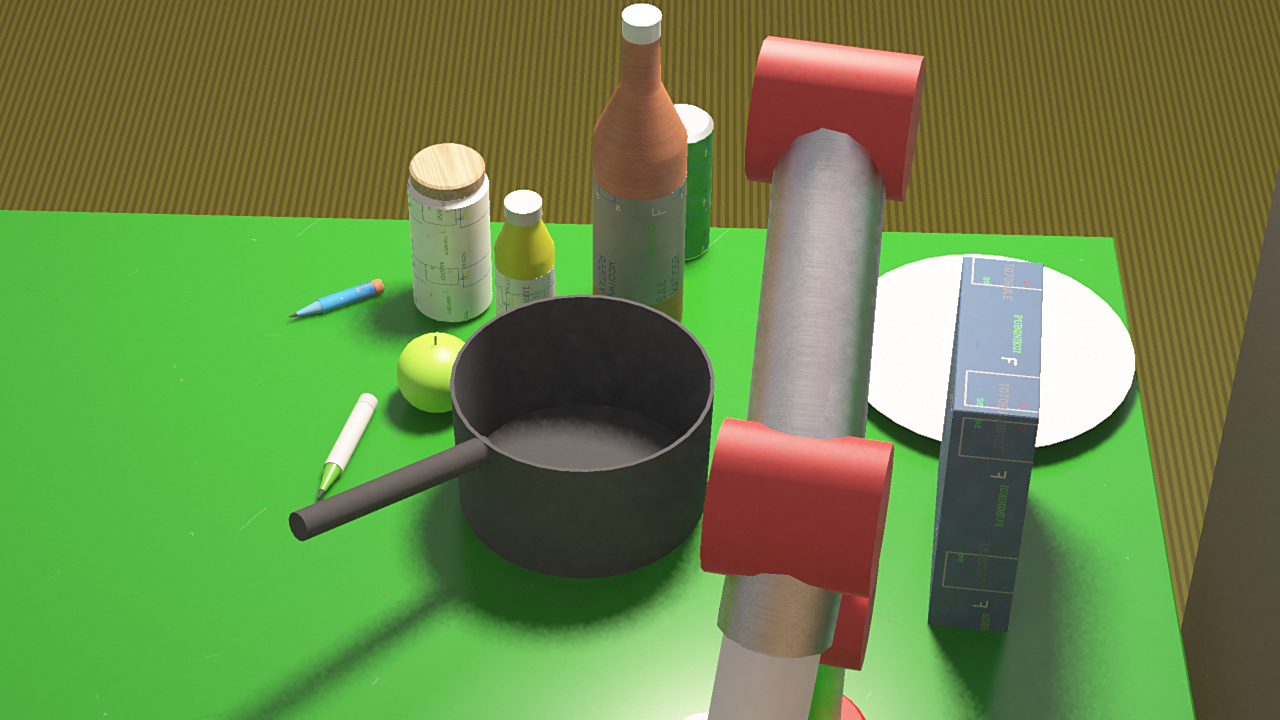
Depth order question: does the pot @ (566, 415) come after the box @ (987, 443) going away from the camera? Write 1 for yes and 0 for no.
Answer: 1
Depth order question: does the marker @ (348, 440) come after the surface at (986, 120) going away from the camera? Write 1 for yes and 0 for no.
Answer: 0
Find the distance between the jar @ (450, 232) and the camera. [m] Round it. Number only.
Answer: 2.2
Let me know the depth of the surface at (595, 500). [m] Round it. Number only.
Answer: 2.0
